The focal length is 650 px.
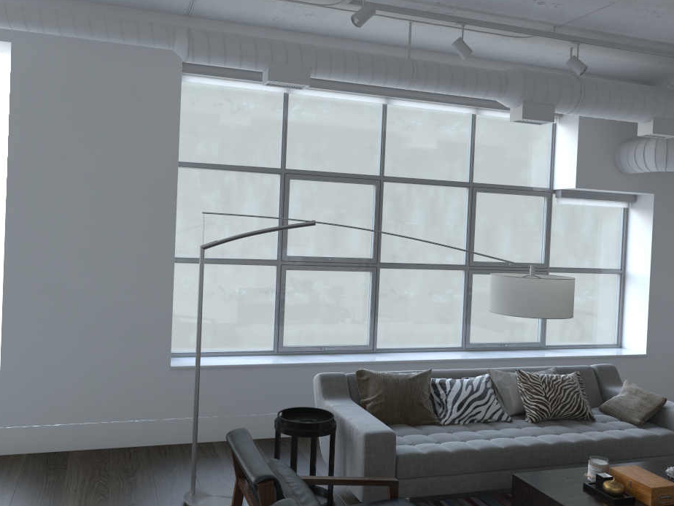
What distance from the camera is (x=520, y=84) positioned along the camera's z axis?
4.94 m

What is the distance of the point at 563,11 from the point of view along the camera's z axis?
4421 mm

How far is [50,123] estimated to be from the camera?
451 cm

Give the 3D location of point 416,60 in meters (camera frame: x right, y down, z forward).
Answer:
(0.58, -1.40, 4.70)

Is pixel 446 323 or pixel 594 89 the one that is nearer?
pixel 594 89

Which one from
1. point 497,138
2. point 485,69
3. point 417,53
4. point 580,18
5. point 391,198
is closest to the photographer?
point 580,18

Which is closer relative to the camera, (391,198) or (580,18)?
(580,18)

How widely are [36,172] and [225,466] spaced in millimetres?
2448

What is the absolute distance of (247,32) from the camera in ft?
16.3

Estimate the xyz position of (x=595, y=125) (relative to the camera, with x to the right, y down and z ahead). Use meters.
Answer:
(2.42, -1.20, 6.10)

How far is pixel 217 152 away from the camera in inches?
748

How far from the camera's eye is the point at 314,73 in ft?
14.7

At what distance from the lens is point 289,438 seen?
5168mm

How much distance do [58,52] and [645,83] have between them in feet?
17.3

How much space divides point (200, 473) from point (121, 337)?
1.16 m

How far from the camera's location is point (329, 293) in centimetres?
2149

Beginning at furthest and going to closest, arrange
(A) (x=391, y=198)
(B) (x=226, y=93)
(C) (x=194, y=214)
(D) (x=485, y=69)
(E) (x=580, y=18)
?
(A) (x=391, y=198)
(B) (x=226, y=93)
(C) (x=194, y=214)
(D) (x=485, y=69)
(E) (x=580, y=18)

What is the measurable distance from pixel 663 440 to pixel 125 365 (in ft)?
12.4

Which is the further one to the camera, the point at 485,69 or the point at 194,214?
the point at 194,214

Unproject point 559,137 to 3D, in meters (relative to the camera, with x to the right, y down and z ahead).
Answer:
(2.15, -1.12, 6.29)

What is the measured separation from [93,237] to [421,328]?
2000 cm

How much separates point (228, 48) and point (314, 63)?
597mm

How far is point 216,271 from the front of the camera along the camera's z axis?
62.0 ft
